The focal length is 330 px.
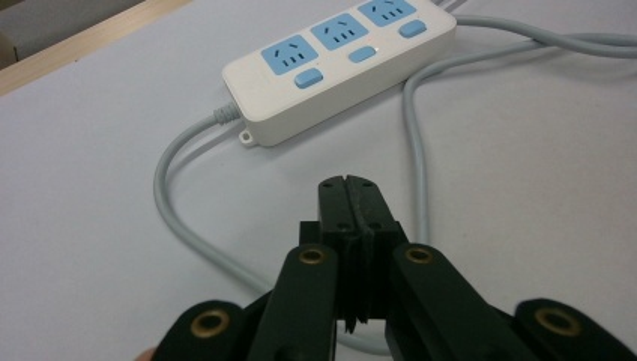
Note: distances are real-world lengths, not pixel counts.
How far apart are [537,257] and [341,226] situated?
141mm

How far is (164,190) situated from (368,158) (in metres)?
0.14

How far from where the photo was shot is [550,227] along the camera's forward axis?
17.8 cm

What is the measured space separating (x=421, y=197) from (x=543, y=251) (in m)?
0.07

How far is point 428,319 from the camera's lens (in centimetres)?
5.7

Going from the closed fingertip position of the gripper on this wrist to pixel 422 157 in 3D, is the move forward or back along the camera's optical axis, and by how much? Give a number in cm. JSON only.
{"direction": "forward", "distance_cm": 9.6}

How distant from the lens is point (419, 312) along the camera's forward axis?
6.0 cm

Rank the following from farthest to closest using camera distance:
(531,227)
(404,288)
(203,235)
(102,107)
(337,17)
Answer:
(102,107) → (337,17) → (203,235) → (531,227) → (404,288)

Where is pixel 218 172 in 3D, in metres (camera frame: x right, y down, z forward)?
(-0.071, -0.006, 0.231)

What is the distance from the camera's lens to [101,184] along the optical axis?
0.24m

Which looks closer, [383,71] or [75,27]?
[383,71]

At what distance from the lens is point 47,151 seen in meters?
0.27

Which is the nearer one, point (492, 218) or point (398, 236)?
point (398, 236)

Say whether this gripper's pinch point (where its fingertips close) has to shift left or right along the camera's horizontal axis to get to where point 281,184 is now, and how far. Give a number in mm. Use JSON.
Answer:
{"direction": "left", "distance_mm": 34}

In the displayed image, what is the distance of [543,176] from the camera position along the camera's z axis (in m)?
0.19

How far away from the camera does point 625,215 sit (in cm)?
17.5

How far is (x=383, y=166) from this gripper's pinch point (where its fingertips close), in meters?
0.11

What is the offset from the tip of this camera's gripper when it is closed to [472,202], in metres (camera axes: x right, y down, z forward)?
(0.082, 0.005, 0.079)

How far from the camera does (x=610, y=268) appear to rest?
0.535 ft

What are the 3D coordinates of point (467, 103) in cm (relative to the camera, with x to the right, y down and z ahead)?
(10.6, -5.5, 23.1)

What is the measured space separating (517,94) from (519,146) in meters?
0.05

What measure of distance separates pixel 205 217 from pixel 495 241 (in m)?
0.18

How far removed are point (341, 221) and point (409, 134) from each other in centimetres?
15.0

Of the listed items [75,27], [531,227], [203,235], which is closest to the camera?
[531,227]

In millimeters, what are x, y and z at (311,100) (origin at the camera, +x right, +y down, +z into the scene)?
(-5, -53, 215)

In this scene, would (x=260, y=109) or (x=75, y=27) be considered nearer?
(x=260, y=109)

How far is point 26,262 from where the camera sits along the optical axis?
21.5 cm
